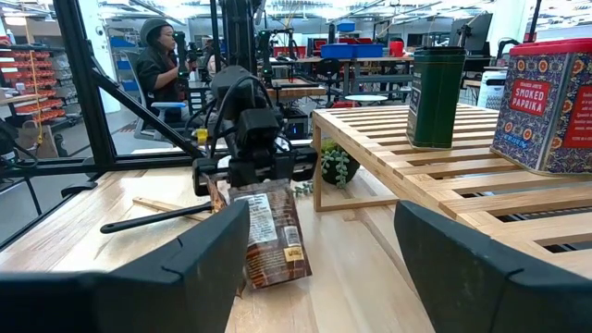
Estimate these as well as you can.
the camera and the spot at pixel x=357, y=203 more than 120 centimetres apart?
no
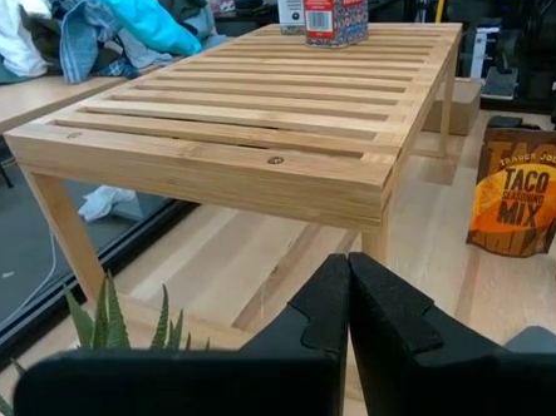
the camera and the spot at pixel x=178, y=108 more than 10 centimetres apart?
yes
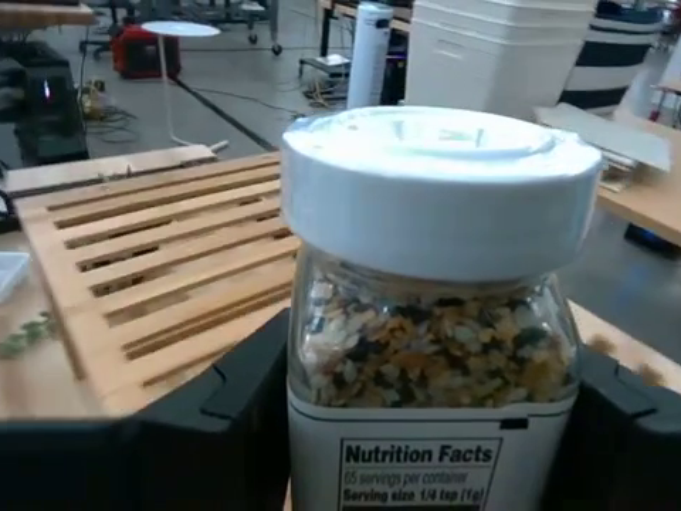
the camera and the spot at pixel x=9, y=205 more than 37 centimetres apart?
yes
